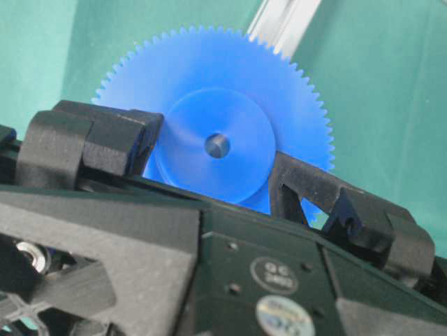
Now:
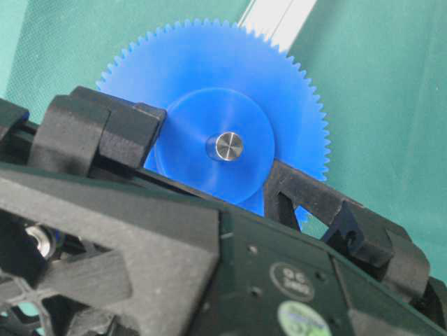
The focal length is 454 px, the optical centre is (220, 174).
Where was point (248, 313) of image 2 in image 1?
on the gripper
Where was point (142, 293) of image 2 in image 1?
moved
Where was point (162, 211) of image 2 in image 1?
moved
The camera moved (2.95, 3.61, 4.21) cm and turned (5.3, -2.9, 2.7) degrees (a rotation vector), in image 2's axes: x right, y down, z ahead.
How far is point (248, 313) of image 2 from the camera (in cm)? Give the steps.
Match in image 1: it moves with the camera, so can't triangulate
Depth by eye ≈ 8.0 cm
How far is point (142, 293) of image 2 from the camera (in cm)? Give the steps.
Match in image 1: it moved, so can't triangulate
Depth by eye ≈ 8.9 cm
